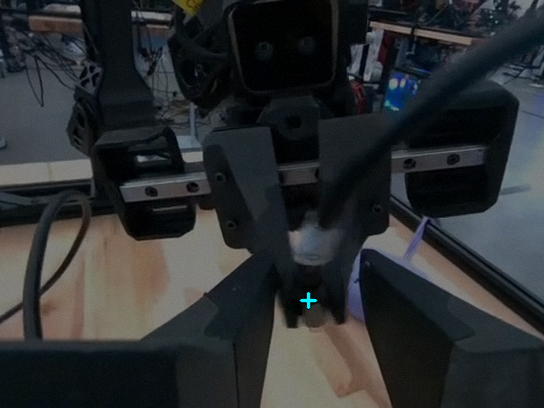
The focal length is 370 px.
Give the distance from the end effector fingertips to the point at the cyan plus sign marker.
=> 11 mm
